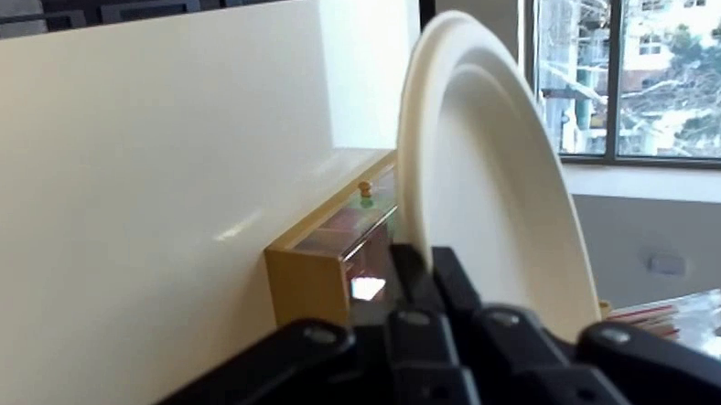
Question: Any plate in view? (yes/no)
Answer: Yes

